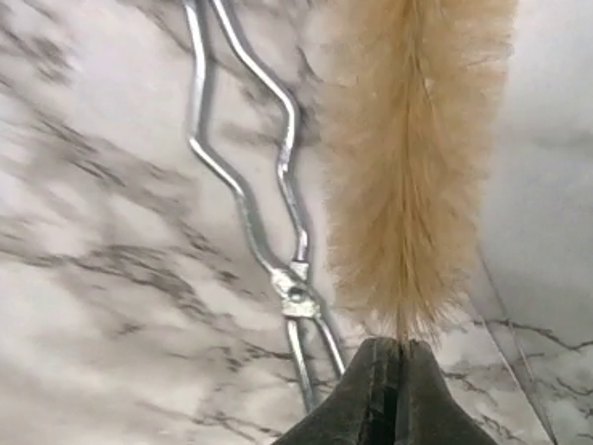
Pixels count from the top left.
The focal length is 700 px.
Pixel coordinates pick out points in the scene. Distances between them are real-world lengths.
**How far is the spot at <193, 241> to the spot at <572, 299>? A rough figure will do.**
Approximately 0.12 m

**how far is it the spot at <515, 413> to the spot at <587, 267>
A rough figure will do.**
Approximately 0.06 m

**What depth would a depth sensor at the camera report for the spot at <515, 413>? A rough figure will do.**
Approximately 0.22 m

